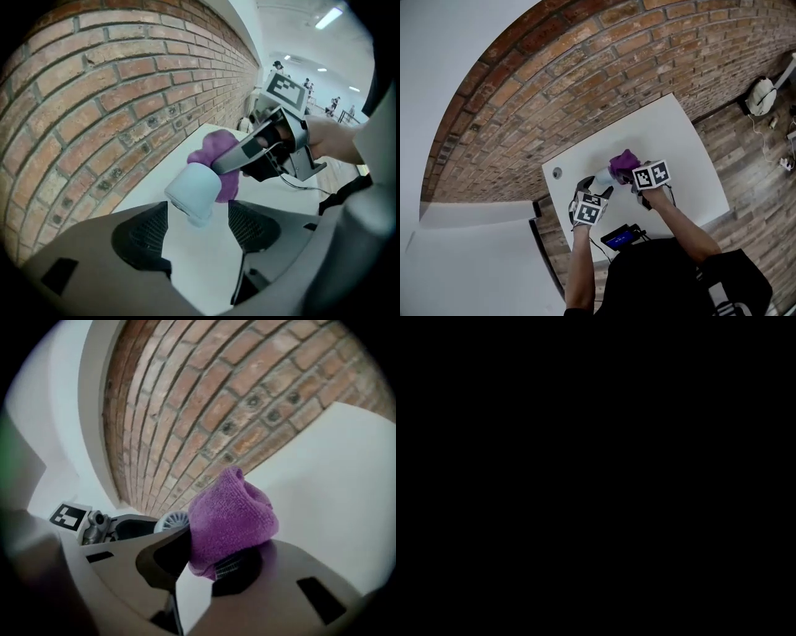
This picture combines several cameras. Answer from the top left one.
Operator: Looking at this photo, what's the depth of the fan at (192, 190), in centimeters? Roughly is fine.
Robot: About 10 cm.
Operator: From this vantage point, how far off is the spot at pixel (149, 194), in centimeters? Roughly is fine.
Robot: About 29 cm.
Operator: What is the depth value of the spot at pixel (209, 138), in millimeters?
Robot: About 174 mm.
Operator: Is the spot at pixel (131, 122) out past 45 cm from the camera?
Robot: No.
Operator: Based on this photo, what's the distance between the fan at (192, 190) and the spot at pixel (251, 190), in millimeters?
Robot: About 247 mm.
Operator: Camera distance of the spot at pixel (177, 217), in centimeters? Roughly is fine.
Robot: About 23 cm.
